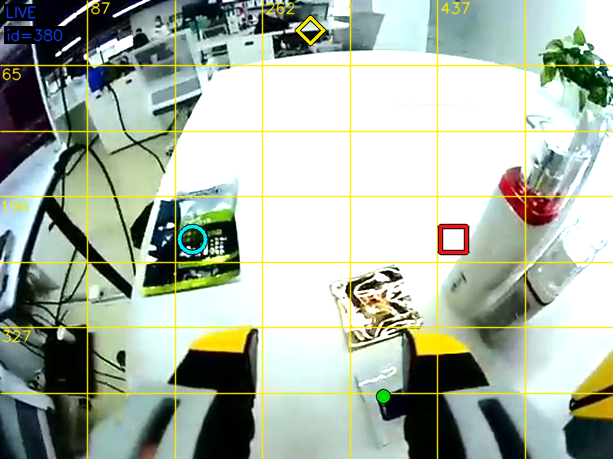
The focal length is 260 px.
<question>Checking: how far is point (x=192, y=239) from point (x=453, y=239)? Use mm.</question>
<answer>approx. 285 millimeters</answer>
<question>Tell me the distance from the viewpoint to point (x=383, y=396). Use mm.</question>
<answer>approx. 157 millimeters</answer>
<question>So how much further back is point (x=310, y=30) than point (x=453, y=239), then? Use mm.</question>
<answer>approx. 1550 millimeters</answer>
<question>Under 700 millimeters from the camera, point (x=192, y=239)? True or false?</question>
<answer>true</answer>
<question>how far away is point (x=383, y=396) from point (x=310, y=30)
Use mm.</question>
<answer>approx. 2494 millimeters</answer>
